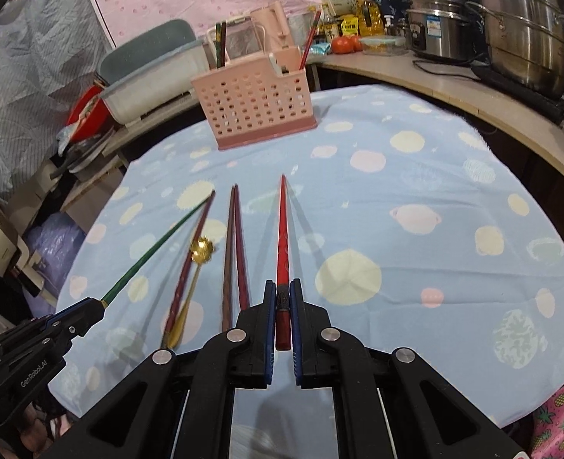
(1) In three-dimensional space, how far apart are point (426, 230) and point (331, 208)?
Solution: approximately 0.100m
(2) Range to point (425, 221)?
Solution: approximately 0.203m
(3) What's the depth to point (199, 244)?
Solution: approximately 0.245m
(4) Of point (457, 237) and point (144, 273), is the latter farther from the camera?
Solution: yep
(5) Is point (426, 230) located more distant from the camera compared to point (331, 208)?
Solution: nope
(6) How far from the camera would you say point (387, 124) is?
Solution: approximately 0.339m
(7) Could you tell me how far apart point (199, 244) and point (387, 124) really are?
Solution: approximately 0.332m
